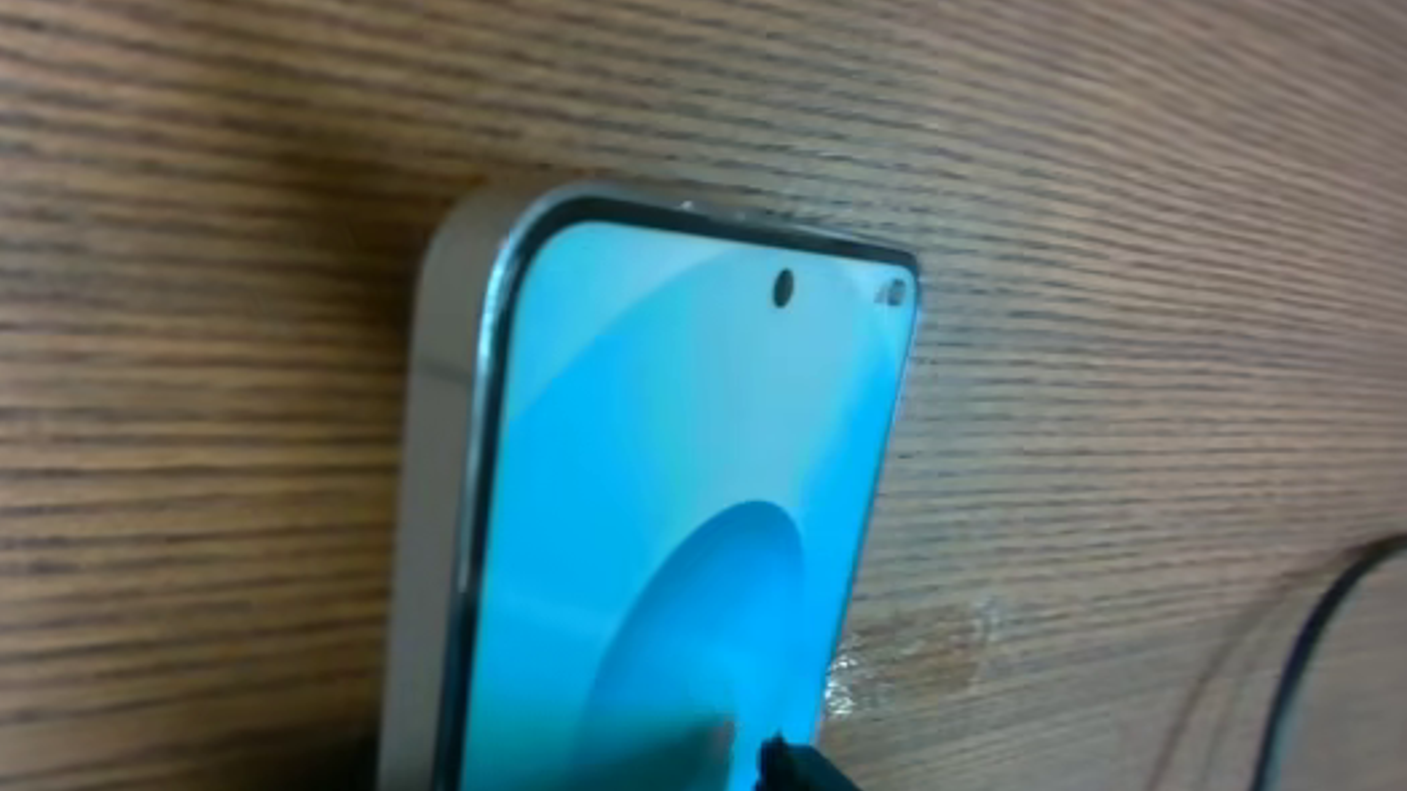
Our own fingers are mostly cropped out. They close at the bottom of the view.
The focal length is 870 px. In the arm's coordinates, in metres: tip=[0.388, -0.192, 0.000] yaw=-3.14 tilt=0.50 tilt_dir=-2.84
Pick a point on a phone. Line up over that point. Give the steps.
Phone: pixel (663, 339)
Where the gripper would land: (588, 786)
Error right in the picture ≈ 0.002 m
Error up in the picture ≈ 0.049 m
Picture right, in the arm's axes = (cos(yaw), sin(yaw)) = (cos(-3.14), sin(-3.14)) = (-1.000, -0.002)
Picture up, in the arm's axes = (-sin(yaw), cos(yaw)) = (0.002, -1.000)
Move = error right × picture right + error up × picture up = 0.002 × (-1.000, -0.002) + 0.049 × (0.002, -1.000) = (-0.002, -0.049) m
Target = tip + move = (0.388, -0.192) + (-0.002, -0.049) = (0.386, -0.241) m
Distance to move = √((-0.002)² + (-0.049)²) = 0.049 m
Lined up to begin with (within 0.02 m)? 0.049 ≥ 0.02, so no
